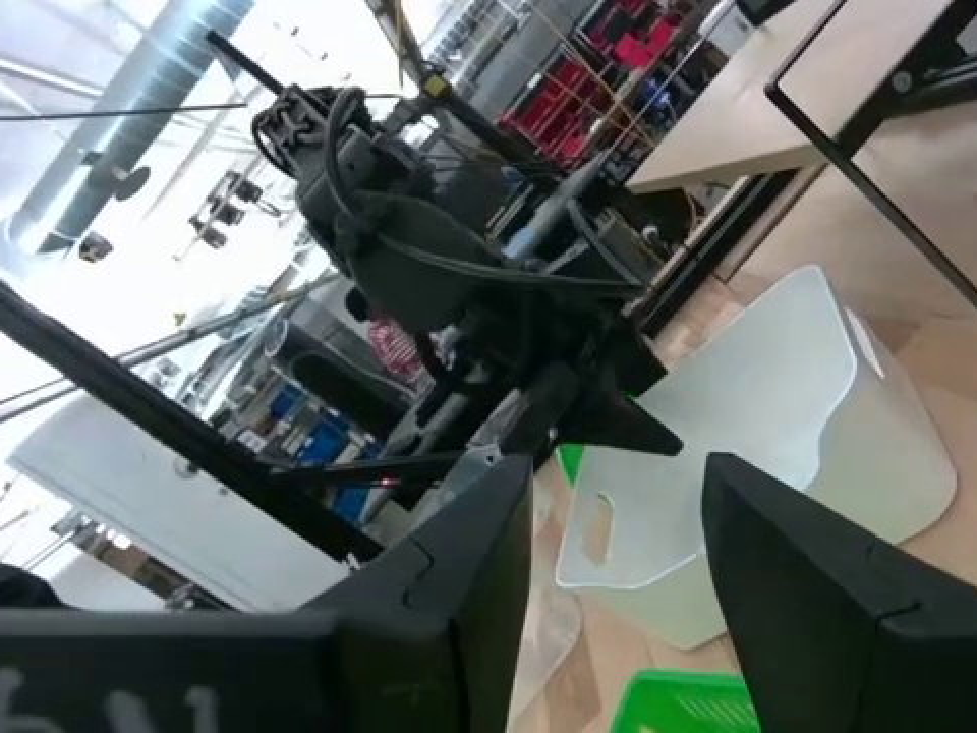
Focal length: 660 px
- sideways move needed to align with the white basket at (790, 396)? Tell me briefly.
- For the white basket at (790, 396): 125 mm right.
- Given the gripper's current pointing direction, how far ahead of the fingertips is the white basket at (790, 396)? Tell me briefly.
- 260 mm.
